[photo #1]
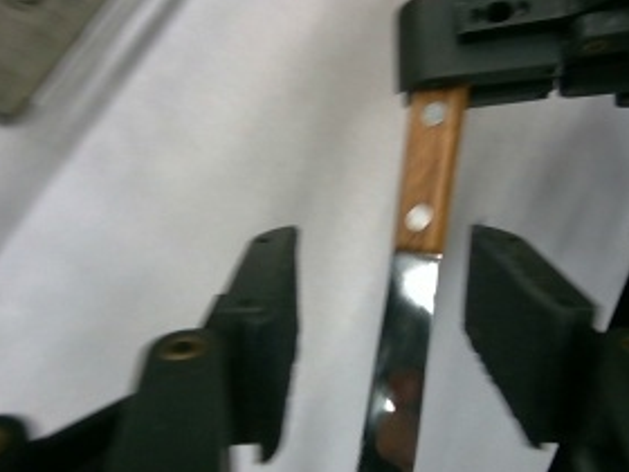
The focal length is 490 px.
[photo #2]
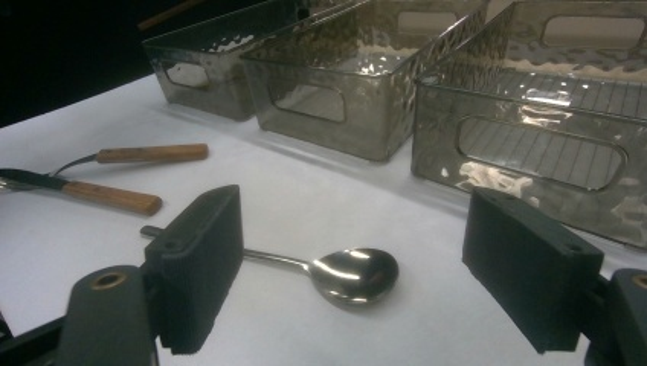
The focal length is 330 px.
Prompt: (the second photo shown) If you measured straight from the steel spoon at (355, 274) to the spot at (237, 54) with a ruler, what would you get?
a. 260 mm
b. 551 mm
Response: a

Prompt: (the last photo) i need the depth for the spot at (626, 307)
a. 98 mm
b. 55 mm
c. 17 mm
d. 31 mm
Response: b

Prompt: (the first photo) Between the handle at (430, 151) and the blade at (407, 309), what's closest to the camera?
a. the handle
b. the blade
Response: b

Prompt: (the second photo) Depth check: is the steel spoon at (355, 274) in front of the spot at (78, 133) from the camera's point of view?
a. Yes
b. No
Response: a

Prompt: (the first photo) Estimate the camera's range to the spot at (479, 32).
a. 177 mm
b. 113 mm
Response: b

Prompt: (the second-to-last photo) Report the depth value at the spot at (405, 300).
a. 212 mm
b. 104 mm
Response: b

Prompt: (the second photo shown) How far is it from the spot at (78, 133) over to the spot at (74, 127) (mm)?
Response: 23 mm

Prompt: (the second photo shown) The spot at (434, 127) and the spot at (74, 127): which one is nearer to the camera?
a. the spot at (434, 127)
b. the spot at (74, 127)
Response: a

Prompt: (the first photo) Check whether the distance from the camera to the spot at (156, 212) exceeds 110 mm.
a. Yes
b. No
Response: a

